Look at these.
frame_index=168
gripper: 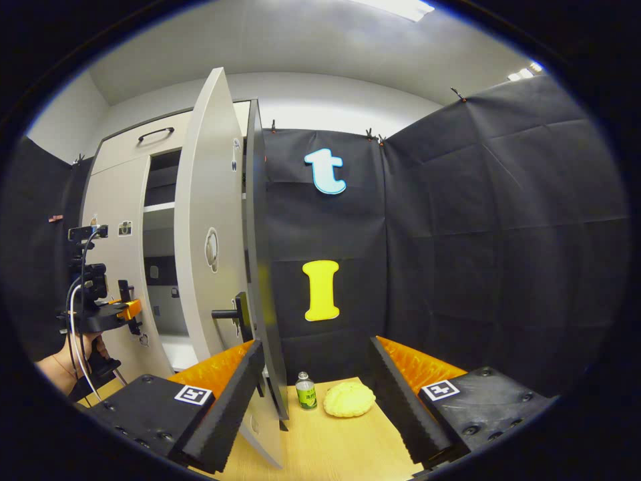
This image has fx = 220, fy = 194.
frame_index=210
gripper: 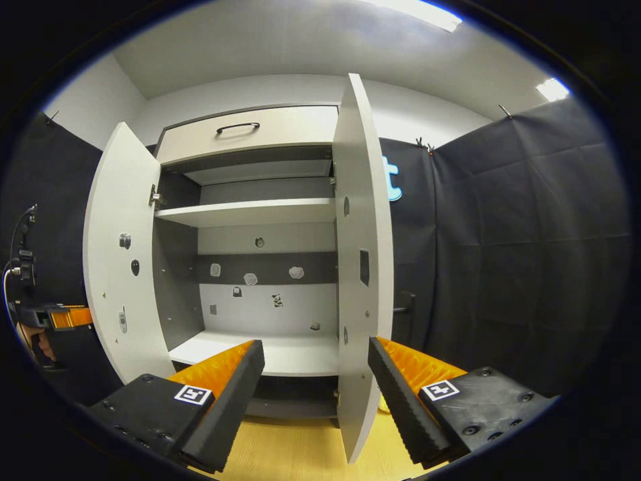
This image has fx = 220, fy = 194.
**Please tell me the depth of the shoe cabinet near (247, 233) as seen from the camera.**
About 376 mm from the camera.

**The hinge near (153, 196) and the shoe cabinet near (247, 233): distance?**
My estimate is 190 mm.

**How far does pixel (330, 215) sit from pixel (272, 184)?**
Straight line: 142 mm.

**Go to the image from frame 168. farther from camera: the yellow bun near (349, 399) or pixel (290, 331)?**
Pixel (290, 331) is farther.

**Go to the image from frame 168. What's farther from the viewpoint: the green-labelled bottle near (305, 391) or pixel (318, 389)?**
It's pixel (318, 389).

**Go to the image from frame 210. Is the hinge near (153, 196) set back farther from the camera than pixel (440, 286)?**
No

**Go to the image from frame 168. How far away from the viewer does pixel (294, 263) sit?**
Its depth is about 465 mm.

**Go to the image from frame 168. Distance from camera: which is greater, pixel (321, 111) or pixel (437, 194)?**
Probably pixel (321, 111).

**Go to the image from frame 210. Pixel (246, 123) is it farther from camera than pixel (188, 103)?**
No

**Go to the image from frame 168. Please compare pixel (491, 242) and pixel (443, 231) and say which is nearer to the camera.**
That would be pixel (491, 242).

